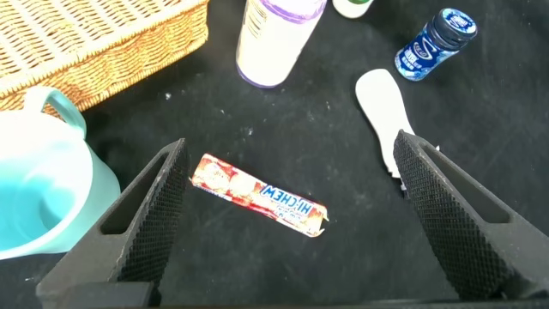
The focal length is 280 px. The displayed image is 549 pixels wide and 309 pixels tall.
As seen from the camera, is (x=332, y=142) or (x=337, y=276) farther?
(x=332, y=142)

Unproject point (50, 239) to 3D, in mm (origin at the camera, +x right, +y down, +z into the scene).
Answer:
(-112, 44, 140)

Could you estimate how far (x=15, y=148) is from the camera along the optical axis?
0.180m

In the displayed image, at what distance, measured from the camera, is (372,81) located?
319 mm

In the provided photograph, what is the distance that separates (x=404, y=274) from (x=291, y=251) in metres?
0.121

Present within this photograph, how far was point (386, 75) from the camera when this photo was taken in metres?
0.322

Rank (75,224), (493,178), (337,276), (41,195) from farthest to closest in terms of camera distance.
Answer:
(493,178) → (337,276) → (41,195) → (75,224)

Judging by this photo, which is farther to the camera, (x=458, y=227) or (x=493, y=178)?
(x=493, y=178)

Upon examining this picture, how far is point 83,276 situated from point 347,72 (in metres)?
0.342

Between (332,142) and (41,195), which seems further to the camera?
(332,142)

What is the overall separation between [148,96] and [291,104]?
149mm

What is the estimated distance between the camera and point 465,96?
385 millimetres

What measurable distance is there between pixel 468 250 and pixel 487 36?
0.521m

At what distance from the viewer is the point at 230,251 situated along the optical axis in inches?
9.67

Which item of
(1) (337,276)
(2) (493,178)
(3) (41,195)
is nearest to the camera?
(3) (41,195)

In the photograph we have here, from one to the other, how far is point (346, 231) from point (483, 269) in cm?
21.3

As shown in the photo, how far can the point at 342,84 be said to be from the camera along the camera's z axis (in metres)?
0.338

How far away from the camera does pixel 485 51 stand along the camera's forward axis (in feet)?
1.409

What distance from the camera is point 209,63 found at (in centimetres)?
30.2

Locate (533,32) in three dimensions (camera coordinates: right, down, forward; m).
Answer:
(0.462, -0.211, 0.481)

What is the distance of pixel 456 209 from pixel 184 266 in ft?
0.698

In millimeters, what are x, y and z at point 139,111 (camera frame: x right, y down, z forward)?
(-126, -41, 268)

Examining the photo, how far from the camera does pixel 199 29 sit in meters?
0.288
